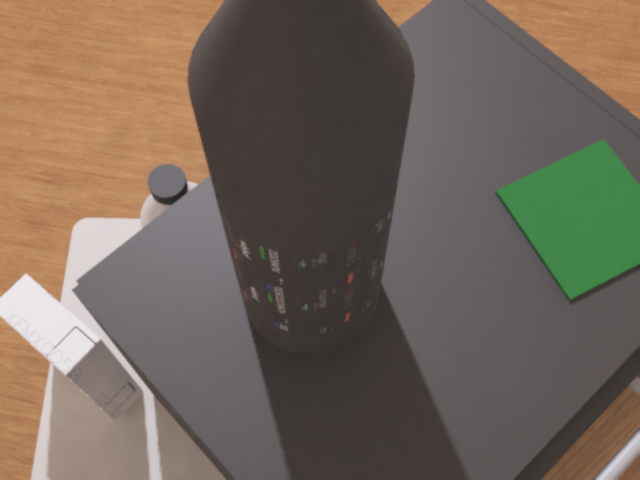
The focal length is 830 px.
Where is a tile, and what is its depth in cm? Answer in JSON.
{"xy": [579, 217], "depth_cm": 54.8}
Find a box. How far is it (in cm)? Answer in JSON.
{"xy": [69, 346], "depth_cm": 63.5}
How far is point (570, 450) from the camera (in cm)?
66.1
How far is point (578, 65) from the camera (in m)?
1.93
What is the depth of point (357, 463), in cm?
48.6
